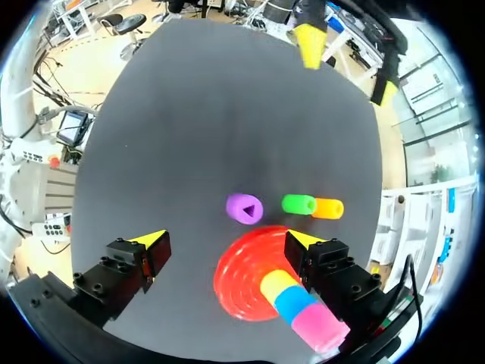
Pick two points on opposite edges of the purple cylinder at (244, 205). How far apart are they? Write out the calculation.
Actual span: about 3.1 cm
Opposite edges: (244, 194), (244, 224)
Span in pixels = 224 - 194 = 30 px
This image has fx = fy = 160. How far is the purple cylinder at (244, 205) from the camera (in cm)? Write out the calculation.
Distance from the camera = focal length * actual span / span in pixels = 160 * 3.1 / 30 = 16.5 cm
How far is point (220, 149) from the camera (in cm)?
22.2
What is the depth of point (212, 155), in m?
0.219
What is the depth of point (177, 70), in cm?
22.5
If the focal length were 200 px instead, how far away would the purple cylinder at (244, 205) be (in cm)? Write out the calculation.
Distance from the camera = focal length * actual span / span in pixels = 200 * 3.1 / 30 = 20.7 cm
